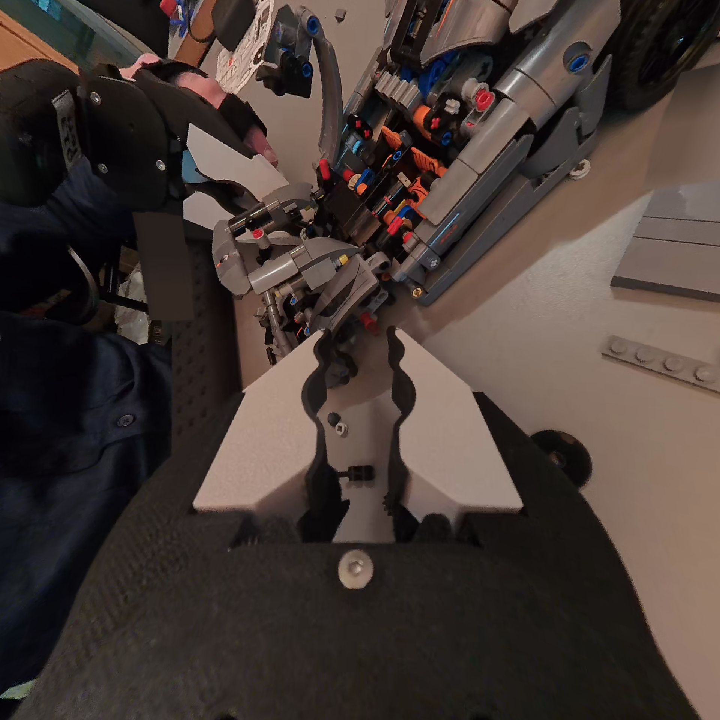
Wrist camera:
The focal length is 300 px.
Prompt: i need the depth for the surface at [90, 283]
No need to be exact.
Response: approximately 40 cm

Prompt: Can you estimate how far the surface at [202, 247] is from the surface at [105, 51]? No need to be exact.
Response: approximately 483 cm

Prompt: What distance is the surface at [259, 355] from the camera at? No need to be exact.
Response: approximately 27 cm

Prompt: How far apart, point to point, are the surface at [349, 264] and the surface at [259, 355]? No need to be exact.
Response: approximately 15 cm

Prompt: Estimate the distance from the camera to the surface at [349, 264]. No need to be exact.
Response: approximately 15 cm

Prompt: Next, the distance between the surface at [596, 317] and the surface at [90, 283]. No need to be exact.
Response: approximately 53 cm

Prompt: From where this photo was taken, how far away is the surface at [105, 51]? No need to be exact.
Response: approximately 313 cm

